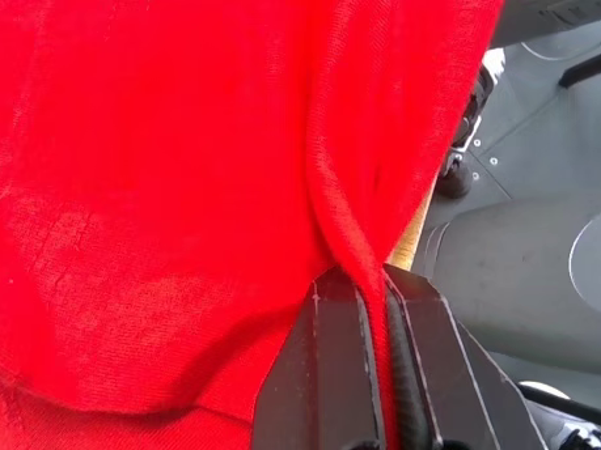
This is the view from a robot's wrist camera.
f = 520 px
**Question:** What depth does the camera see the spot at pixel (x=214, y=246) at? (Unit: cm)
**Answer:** 10.1 cm

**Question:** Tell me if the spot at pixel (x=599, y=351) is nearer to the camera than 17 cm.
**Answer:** no

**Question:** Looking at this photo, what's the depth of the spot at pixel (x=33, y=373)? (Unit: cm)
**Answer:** 9.1 cm

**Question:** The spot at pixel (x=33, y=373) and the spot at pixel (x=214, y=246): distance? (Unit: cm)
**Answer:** 3.9 cm

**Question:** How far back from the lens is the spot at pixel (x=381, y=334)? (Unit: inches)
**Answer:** 3.0 in

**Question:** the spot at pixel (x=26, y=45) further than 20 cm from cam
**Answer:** no

